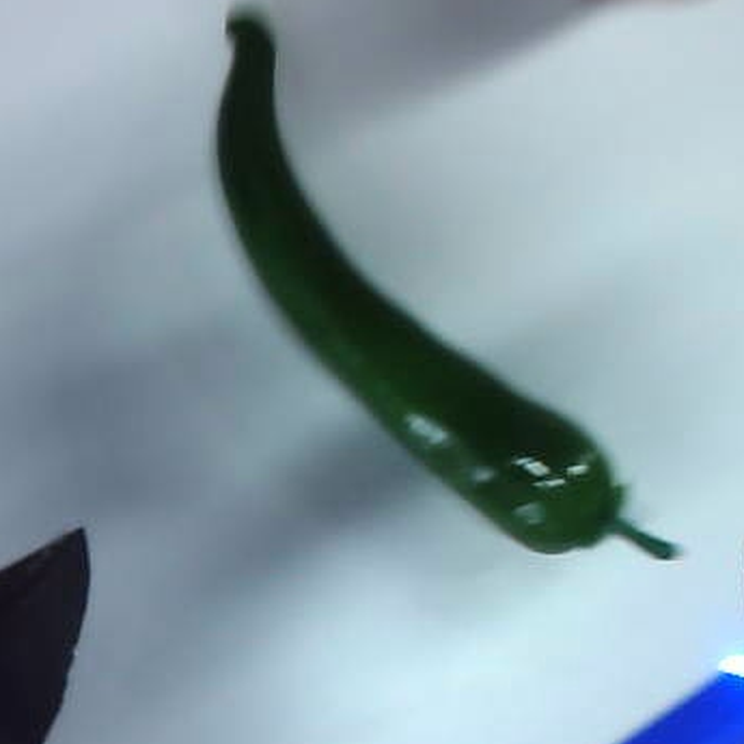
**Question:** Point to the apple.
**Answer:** This photo doesn't show any apple.

